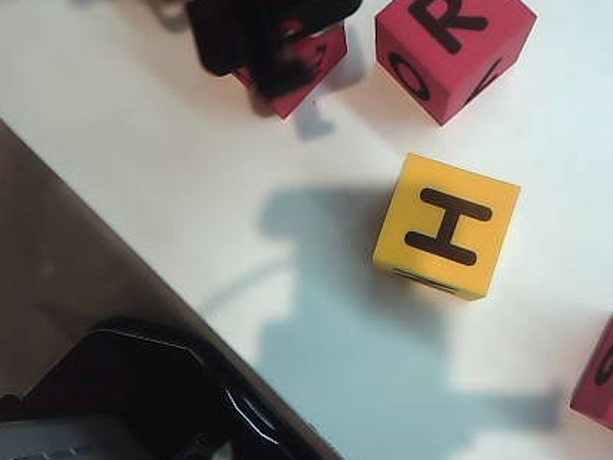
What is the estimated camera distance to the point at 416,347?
0.332m

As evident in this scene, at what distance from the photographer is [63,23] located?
0.378m

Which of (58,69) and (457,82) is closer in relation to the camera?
(457,82)

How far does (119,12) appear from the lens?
0.375m

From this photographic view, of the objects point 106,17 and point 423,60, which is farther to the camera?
point 106,17

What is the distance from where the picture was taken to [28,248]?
1.193 meters

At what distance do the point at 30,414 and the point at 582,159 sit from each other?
0.946m

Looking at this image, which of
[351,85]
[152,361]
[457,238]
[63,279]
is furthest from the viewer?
[63,279]

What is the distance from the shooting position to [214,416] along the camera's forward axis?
3.424 feet

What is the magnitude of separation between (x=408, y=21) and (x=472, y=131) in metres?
0.071

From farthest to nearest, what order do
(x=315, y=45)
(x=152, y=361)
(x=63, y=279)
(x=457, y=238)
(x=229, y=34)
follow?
(x=63, y=279) → (x=152, y=361) → (x=315, y=45) → (x=457, y=238) → (x=229, y=34)

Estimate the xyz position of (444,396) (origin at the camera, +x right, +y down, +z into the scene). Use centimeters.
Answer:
(6.7, 8.1, 32.8)

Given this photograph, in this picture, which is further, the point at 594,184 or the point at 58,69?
the point at 58,69

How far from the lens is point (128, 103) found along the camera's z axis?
367mm

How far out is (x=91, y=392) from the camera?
1.042 metres

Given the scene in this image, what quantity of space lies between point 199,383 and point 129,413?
11.4cm

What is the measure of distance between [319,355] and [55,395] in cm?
82.6

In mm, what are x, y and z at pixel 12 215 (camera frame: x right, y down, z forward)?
(-524, -25, 1203)

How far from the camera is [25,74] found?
37.6cm

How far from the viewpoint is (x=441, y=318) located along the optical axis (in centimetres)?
33.3

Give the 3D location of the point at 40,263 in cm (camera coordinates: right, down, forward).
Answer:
(-46.8, 5.9, 118.7)

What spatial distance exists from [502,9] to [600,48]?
7.6 cm
